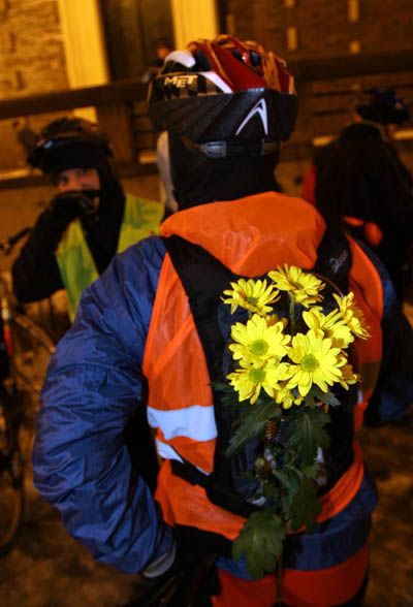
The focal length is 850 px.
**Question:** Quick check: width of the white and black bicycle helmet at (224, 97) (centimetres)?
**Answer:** 19.2 centimetres.

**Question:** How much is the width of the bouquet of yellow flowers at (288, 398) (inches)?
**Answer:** 6.7 inches.

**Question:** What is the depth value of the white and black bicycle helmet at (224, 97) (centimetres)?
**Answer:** 130.9 centimetres.

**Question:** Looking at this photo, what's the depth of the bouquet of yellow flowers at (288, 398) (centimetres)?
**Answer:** 114.7 centimetres.

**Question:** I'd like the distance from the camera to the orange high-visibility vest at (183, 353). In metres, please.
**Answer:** 1.235 metres.

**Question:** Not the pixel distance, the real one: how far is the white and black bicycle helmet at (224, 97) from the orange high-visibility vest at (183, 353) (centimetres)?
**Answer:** 40.4 centimetres.

